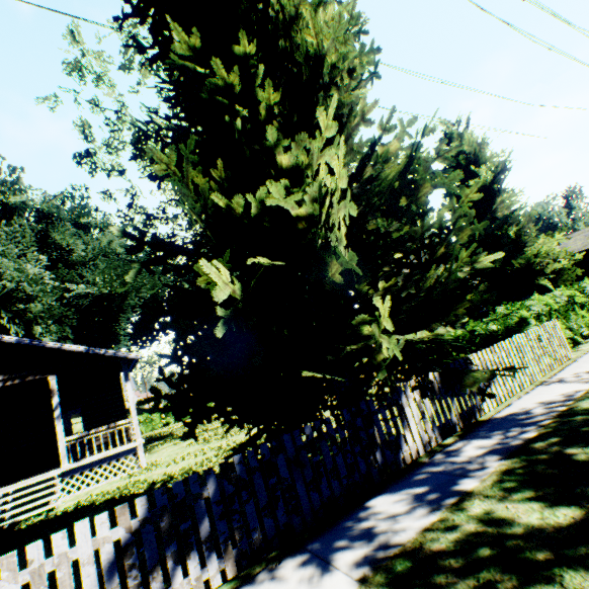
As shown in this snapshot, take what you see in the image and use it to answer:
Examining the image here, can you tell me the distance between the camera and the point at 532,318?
10.3 meters

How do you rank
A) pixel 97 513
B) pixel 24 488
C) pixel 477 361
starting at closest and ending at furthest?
pixel 477 361
pixel 97 513
pixel 24 488

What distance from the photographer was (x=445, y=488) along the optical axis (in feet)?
14.0

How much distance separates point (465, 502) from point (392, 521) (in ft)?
2.92

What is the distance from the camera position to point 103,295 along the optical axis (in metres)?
32.5

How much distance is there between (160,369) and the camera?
4887mm

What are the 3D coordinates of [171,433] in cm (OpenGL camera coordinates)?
(-912, -1032, -2364)

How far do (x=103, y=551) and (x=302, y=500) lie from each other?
7.82 feet

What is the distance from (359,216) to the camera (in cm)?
520

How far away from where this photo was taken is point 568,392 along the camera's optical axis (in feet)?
21.9

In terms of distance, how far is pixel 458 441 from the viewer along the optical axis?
5739mm

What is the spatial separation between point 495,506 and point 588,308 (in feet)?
43.0

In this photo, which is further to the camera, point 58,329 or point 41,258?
point 41,258

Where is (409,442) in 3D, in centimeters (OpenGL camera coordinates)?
(203, -263, -568)

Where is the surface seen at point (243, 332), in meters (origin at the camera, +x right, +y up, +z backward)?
(-1.10, -0.82, -6.94)

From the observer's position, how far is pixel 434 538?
3.30 m

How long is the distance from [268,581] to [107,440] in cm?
1684

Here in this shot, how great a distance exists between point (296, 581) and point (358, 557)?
70 centimetres

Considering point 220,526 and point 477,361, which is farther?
point 477,361

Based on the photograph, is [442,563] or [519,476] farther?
[519,476]

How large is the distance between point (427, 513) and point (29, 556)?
4171 millimetres

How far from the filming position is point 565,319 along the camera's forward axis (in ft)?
36.9

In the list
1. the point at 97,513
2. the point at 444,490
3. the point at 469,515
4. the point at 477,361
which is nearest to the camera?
the point at 469,515
